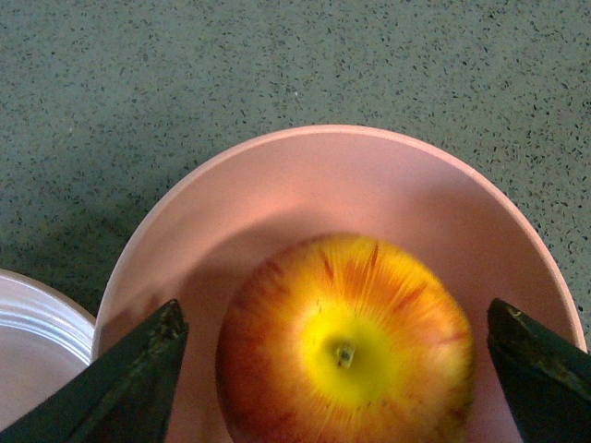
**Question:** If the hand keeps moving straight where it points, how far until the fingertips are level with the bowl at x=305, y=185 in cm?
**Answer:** 4.4 cm

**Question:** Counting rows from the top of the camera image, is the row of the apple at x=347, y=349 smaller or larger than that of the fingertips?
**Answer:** Larger

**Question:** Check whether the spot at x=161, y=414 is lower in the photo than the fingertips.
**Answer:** Yes

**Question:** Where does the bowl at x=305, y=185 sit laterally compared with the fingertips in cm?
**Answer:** 0.5 cm to the left

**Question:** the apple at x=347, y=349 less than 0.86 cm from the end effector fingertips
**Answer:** No

